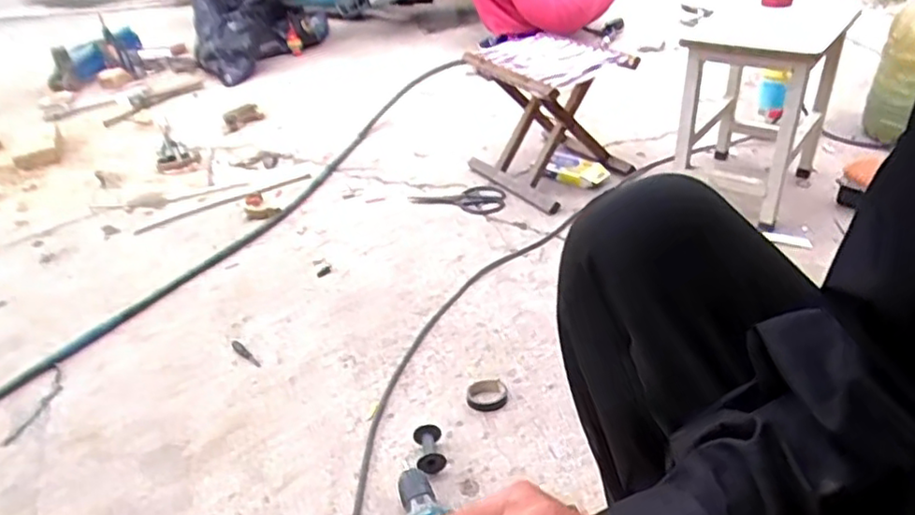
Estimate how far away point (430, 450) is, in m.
0.847
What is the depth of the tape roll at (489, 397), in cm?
95.7
